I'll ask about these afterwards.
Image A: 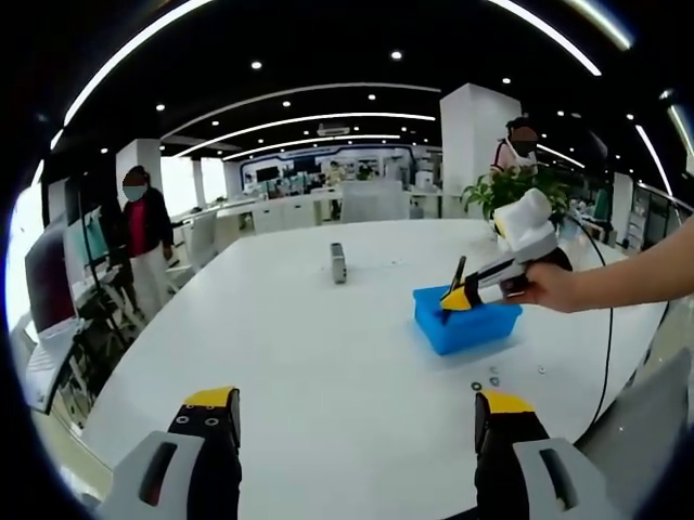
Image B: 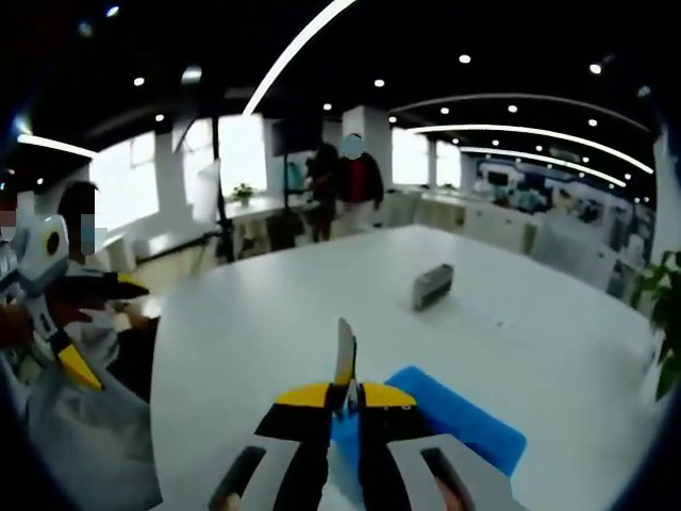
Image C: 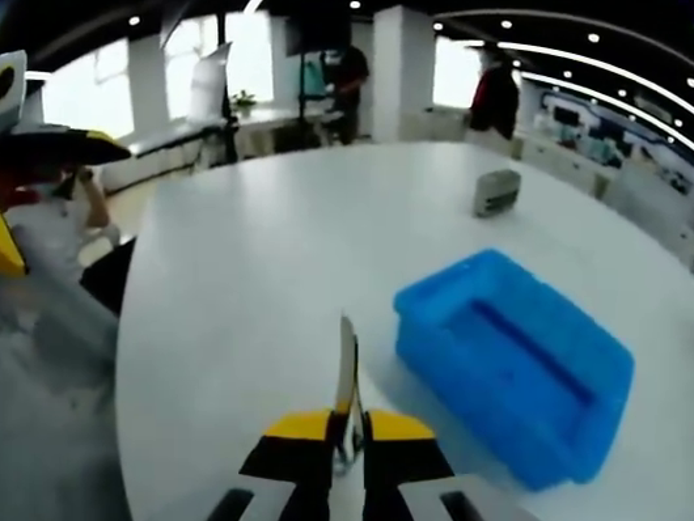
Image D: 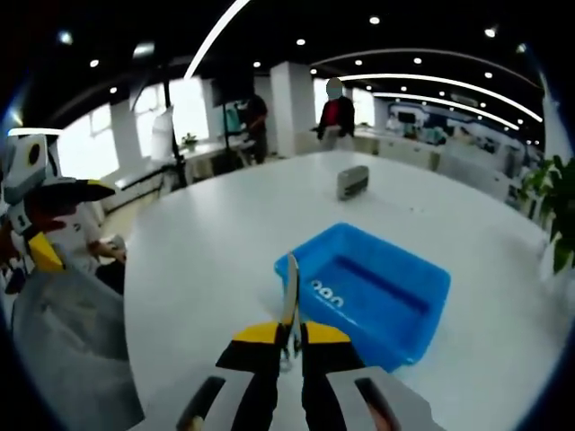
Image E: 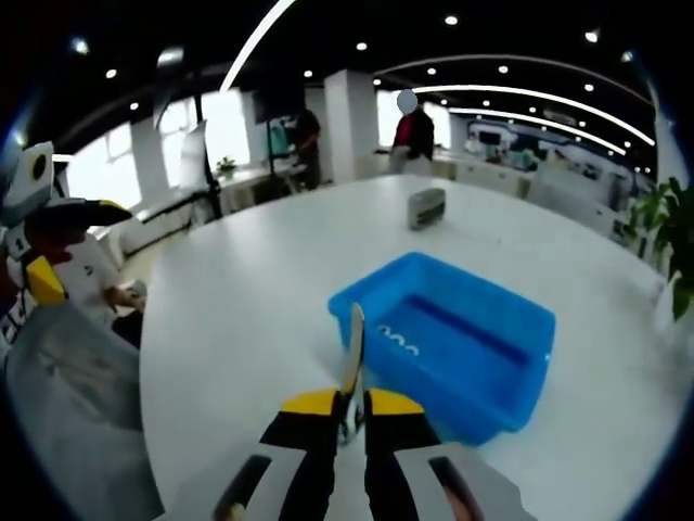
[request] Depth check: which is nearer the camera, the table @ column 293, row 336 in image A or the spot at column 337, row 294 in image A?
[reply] It's the table @ column 293, row 336 in image A.
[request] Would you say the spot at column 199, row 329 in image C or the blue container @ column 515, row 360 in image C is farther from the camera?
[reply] The spot at column 199, row 329 in image C is deeper.
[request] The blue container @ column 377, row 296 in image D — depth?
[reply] The blue container @ column 377, row 296 in image D sits about 20.9 centimeters away.
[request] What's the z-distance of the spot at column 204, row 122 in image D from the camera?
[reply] Maybe 327.3 centimeters.
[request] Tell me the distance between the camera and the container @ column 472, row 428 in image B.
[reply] 16.4 centimeters.
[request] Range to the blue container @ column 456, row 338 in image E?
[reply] 20.5 centimeters, roughly.
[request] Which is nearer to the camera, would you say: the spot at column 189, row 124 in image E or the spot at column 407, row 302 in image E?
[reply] The spot at column 407, row 302 in image E, it seems.
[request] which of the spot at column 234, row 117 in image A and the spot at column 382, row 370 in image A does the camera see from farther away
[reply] I'd go with the spot at column 234, row 117 in image A.
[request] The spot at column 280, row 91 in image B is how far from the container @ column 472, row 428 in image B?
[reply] I'd say 410.0 centimeters.
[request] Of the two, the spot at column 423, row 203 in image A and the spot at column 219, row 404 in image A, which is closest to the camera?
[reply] I'd say the spot at column 219, row 404 in image A.
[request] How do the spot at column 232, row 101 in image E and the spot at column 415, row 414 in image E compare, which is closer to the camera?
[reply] Closer: the spot at column 415, row 414 in image E
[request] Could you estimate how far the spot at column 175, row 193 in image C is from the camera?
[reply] Maybe 50.9 centimeters.
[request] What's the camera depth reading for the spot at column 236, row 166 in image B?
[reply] It's 331.8 centimeters away.
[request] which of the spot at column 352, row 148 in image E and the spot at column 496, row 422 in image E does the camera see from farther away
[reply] The spot at column 352, row 148 in image E, it's more distant.
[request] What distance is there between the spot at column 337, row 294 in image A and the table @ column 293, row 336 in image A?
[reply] About 15.6 centimeters apart.
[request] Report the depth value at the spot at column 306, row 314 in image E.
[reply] 25.8 centimeters or so.
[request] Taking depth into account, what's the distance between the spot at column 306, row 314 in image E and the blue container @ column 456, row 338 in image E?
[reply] ~16.4 centimeters
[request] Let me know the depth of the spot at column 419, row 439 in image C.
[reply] Roughly 7.4 centimeters from the viewpoint.
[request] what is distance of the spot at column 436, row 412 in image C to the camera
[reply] Somewhere near 15.8 centimeters.
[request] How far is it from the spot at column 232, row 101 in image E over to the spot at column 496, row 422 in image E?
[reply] Best guess: 450.1 centimeters.
